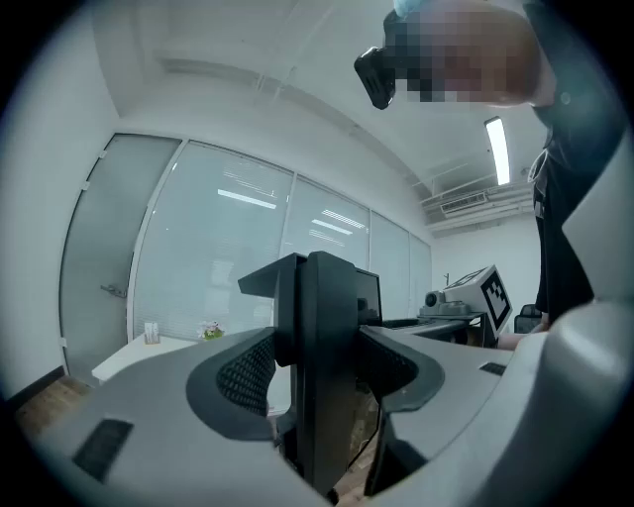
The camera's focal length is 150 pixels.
* **the spot at pixel [239, 161] depth (from camera):** 3.7 ft
* **the spot at pixel [387, 183] depth (from camera):** 7.2 ft
* **the spot at pixel [344, 212] camera distance:** 5.4 ft
* **estimated depth of the spot at pixel [438, 248]:** 8.9 ft
